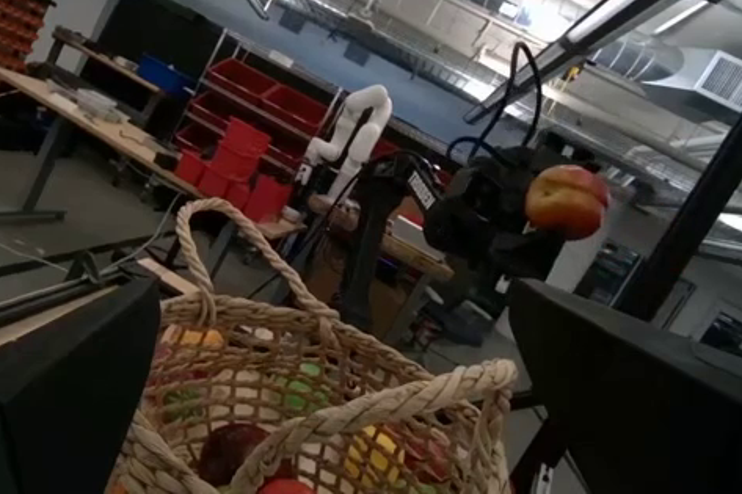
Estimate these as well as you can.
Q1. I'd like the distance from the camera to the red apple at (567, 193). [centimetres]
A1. 43.7 cm

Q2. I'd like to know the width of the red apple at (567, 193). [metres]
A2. 0.067 m

